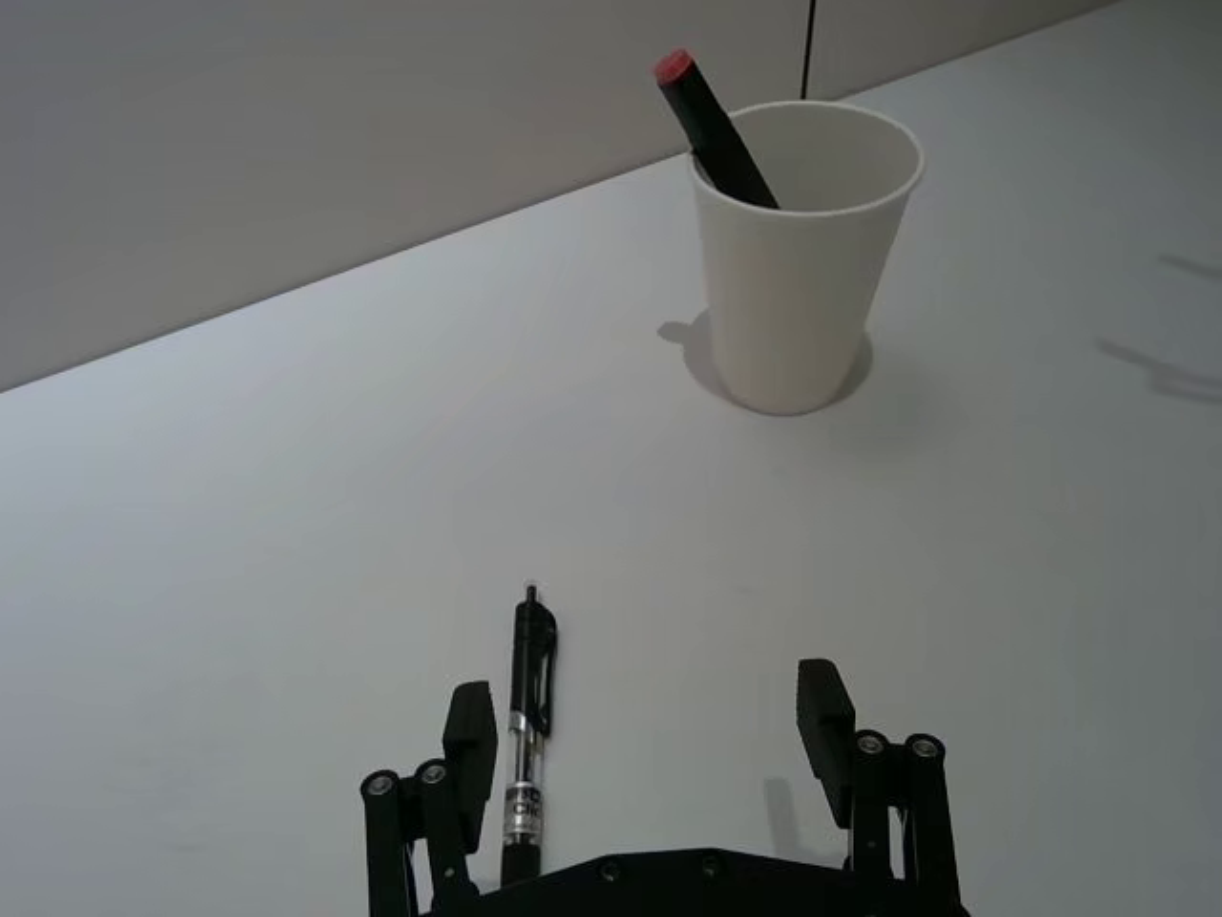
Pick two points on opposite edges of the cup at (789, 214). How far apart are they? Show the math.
Actual size ~ 12.8 cm
Edge pixels: (727, 392), (829, 103)
Size in pixels = sqrt((829 - 727)**2 + (392 - 103)**2) = 306 px
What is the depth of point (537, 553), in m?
0.304
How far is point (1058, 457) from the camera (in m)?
0.319
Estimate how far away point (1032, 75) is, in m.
0.566
